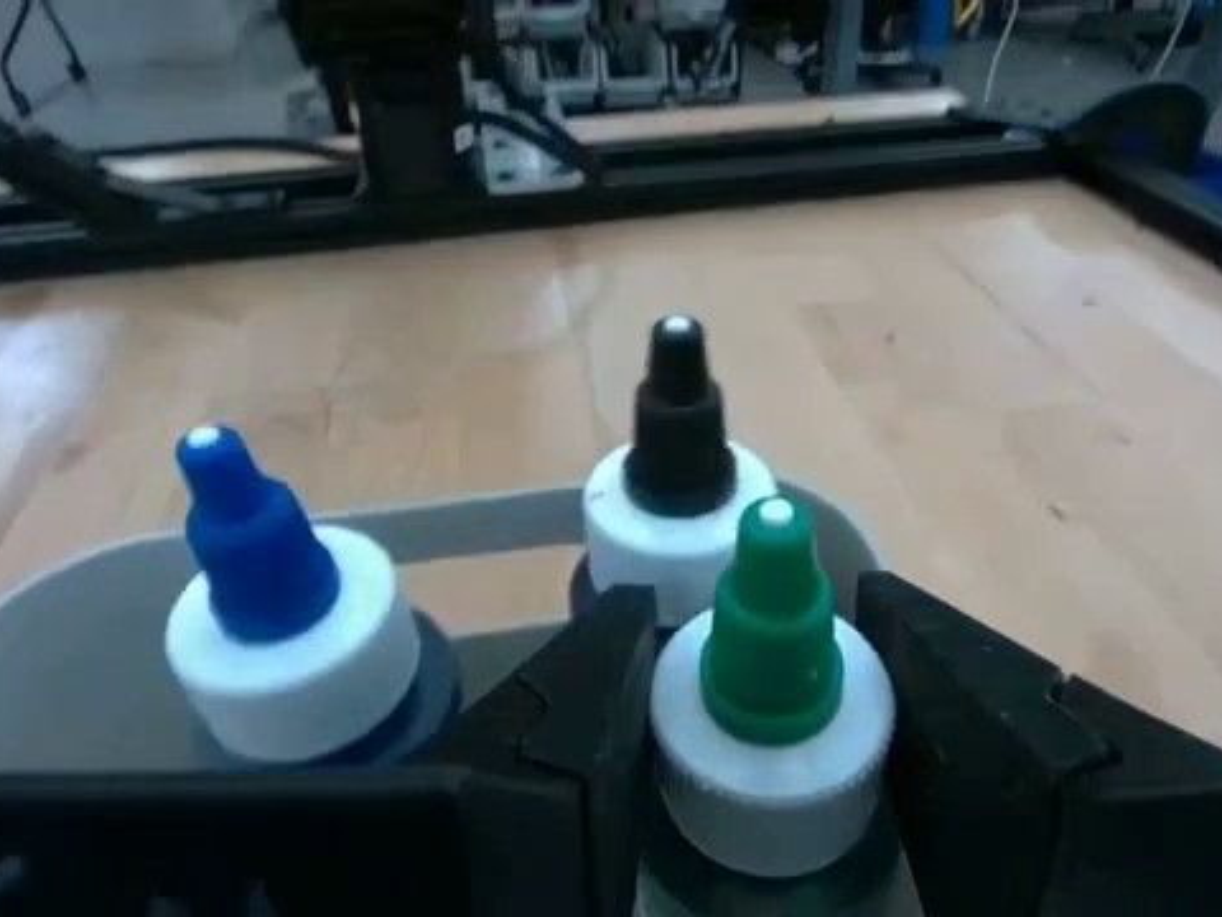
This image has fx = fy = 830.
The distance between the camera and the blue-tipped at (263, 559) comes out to 92 mm.
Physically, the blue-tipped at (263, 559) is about 26 mm in length.
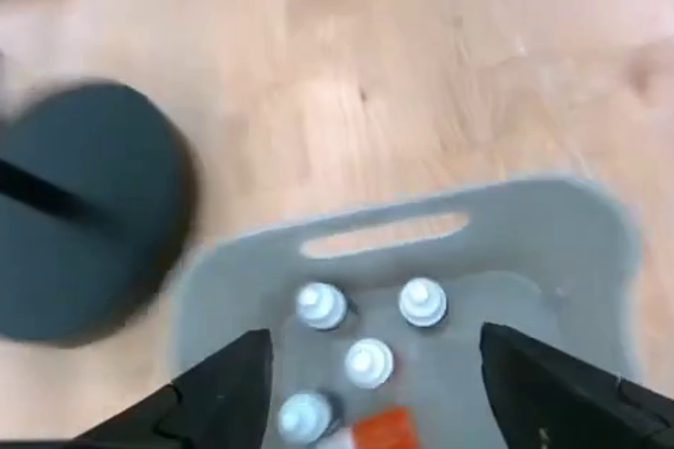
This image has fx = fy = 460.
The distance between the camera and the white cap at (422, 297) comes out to 170 mm.
